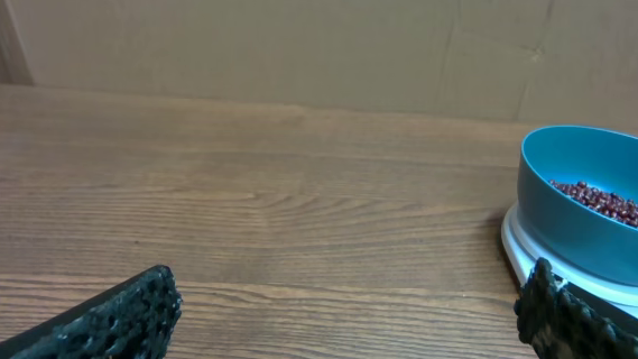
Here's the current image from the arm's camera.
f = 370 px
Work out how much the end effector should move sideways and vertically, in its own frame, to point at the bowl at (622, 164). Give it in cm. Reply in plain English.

The alignment correction needed for the bowl at (622, 164) in the gripper's own frame is 26.7 cm right and 9.3 cm down.

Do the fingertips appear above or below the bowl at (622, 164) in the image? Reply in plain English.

The fingertips appear below the bowl at (622, 164) in the image.

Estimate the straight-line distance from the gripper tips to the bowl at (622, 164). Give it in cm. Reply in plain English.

Straight-line range from the fingertips to the bowl at (622, 164): 37.9 cm.

